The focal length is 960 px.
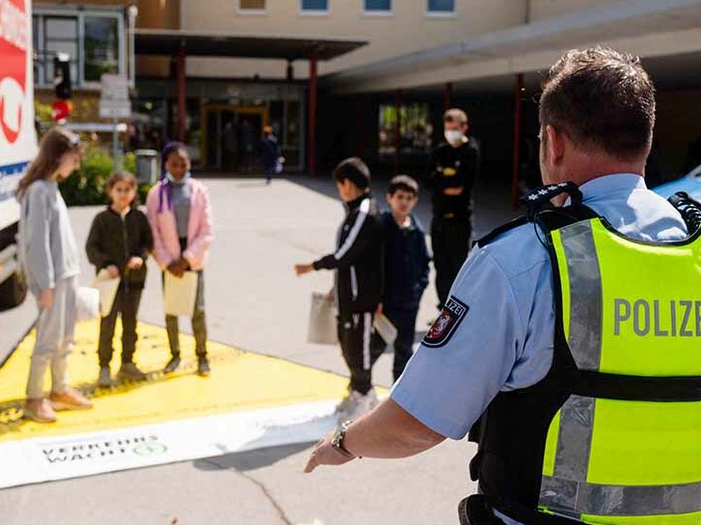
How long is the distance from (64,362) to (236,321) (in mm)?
2950

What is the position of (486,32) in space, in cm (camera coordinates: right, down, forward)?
(530, -899, 3773)

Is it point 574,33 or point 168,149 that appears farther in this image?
point 574,33

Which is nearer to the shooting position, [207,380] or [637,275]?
[637,275]

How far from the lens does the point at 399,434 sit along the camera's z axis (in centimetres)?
192

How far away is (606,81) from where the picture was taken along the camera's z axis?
6.10 ft

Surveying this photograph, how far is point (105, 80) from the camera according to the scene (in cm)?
1866

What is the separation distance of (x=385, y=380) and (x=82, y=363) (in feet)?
7.61

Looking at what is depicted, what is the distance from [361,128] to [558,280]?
121ft

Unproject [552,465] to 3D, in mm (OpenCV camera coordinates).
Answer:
(383, 385, 1827)

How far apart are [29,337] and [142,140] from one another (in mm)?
24596

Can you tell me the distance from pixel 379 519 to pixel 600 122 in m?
2.96

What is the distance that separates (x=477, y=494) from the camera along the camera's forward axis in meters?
2.01

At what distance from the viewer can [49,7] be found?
2525cm

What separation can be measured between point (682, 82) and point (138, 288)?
735 inches

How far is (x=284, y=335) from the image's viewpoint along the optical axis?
325 inches

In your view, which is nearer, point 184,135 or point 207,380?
point 207,380

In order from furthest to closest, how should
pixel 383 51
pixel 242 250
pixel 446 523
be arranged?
pixel 383 51, pixel 242 250, pixel 446 523

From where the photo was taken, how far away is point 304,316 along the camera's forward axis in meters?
9.12

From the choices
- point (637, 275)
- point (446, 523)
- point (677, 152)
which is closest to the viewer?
point (637, 275)

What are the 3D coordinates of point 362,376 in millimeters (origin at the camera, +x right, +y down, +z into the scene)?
(70, 693, 5867)

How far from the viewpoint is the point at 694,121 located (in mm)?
28185

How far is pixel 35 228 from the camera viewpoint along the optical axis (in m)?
5.54
